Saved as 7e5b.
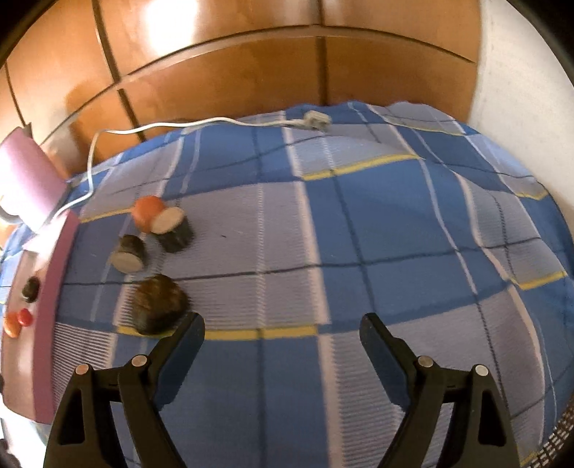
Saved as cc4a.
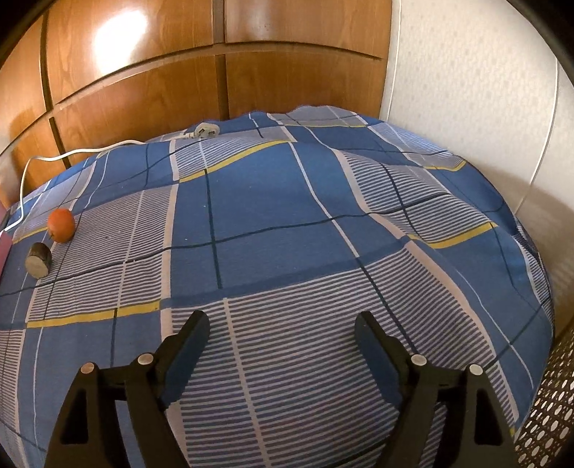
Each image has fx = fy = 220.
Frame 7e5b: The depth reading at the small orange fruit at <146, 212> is 176mm.
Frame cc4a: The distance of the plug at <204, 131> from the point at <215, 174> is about 116mm.
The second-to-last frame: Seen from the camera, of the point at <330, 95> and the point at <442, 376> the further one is the point at <330, 95>.
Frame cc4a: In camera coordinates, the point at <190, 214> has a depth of 176mm.
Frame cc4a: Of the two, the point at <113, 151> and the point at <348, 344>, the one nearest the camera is the point at <348, 344>.
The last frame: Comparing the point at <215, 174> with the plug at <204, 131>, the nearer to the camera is the point at <215, 174>.
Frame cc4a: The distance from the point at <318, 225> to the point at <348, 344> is 93mm.
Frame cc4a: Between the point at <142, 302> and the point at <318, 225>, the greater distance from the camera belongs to the point at <318, 225>.
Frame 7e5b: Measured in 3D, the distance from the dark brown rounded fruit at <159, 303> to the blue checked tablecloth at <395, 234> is 184mm.
